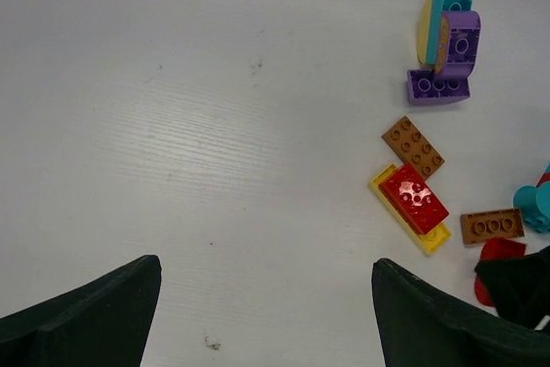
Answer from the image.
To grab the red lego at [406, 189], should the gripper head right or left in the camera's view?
right
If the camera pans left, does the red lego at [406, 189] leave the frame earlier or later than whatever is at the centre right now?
earlier
